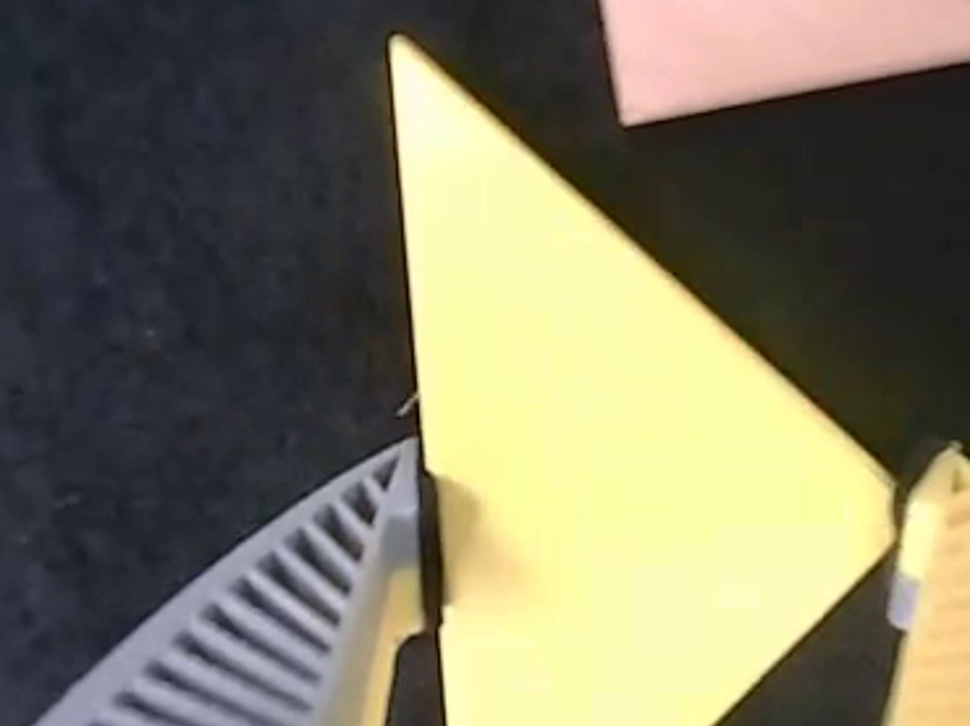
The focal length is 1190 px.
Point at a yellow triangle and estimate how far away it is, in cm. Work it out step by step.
Location: (659, 512)
Edges: (439, 491), (868, 456)
Span in pixels = √((868 − 439)² + (491 − 456)²) = 430 px
True span ≈ 3.9 cm
Depth = focal length × true span ÷ span in pixels = 1190 × 3.9 ÷ 430 = 10.8 cm
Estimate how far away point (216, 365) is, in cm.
11.7
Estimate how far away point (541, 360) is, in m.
0.107
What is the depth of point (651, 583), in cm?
11.2
